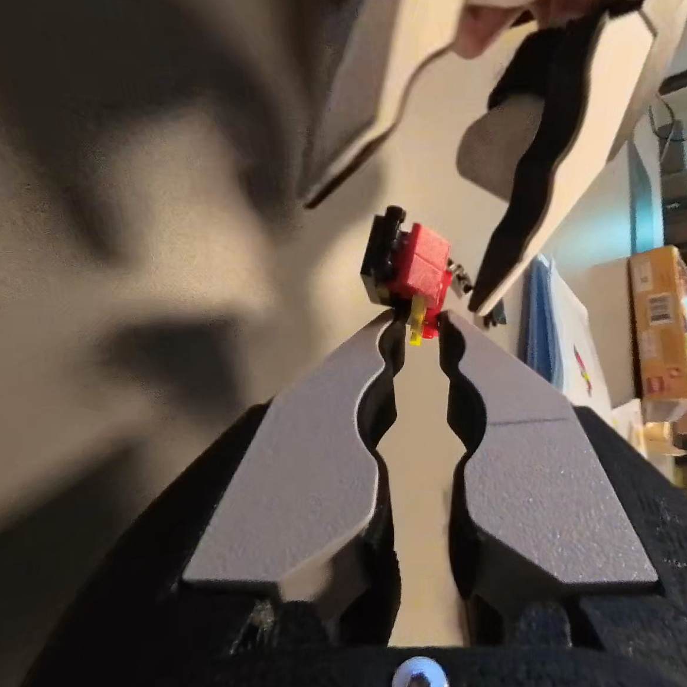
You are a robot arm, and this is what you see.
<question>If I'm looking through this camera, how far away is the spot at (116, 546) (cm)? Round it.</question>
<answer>~8 centimetres</answer>
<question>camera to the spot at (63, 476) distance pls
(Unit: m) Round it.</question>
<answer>~0.11 metres</answer>
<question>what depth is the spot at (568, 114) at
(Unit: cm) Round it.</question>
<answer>~14 centimetres</answer>
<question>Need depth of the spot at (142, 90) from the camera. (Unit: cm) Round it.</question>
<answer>~14 centimetres</answer>
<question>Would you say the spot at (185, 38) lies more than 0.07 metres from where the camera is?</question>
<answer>Yes</answer>
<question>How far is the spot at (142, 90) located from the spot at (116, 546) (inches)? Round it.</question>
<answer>~4 inches</answer>
